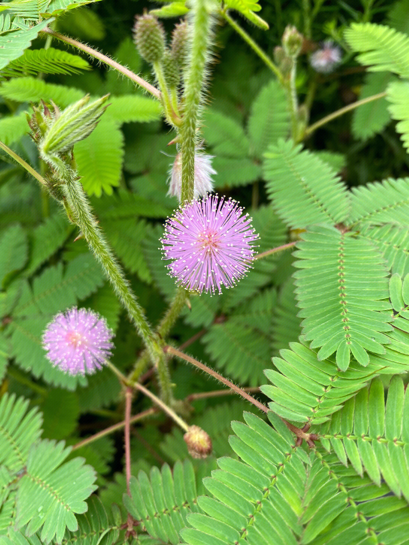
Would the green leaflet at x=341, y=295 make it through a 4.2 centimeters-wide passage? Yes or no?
yes
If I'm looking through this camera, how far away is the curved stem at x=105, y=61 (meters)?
0.117 meters
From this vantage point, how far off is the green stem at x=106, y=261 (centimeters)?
12.4 centimeters
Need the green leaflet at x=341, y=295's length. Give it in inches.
1.2 inches
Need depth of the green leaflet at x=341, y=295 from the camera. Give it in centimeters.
12.2 centimeters
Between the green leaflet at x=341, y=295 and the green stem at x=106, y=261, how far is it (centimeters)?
5.2 centimeters
